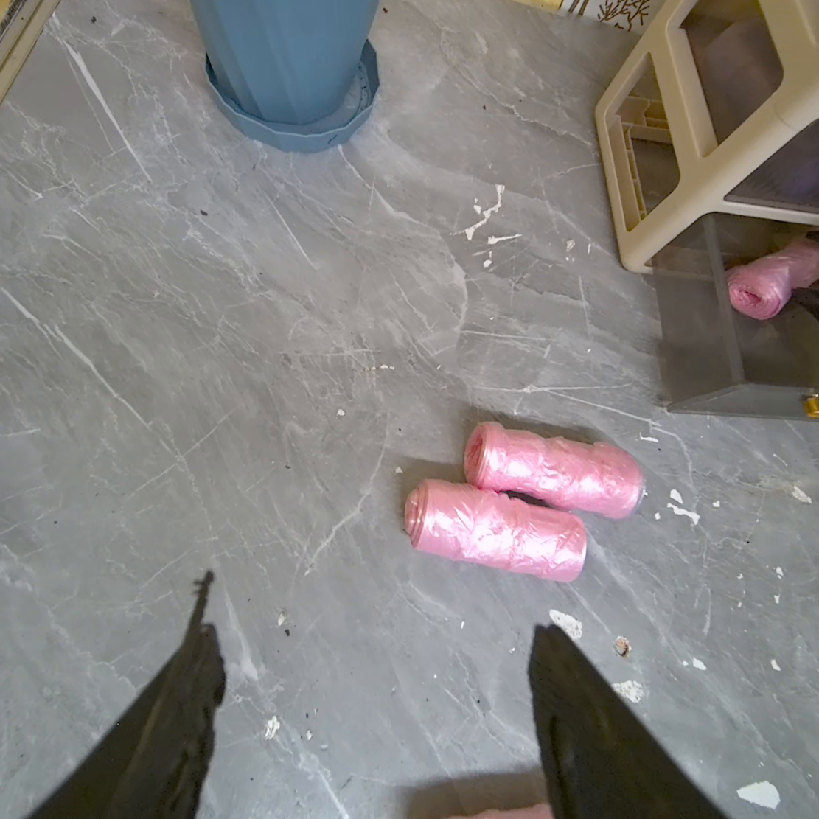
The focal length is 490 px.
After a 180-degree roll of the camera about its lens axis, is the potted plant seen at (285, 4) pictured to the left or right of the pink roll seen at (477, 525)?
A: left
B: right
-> B
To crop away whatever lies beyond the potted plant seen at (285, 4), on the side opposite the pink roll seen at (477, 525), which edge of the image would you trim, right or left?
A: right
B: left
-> B
